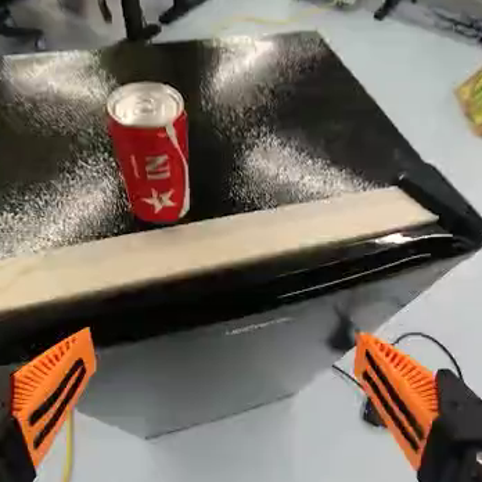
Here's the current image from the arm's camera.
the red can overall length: 0.115 meters.
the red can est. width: 0.058 meters.
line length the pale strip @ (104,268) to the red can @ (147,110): 0.131 meters.
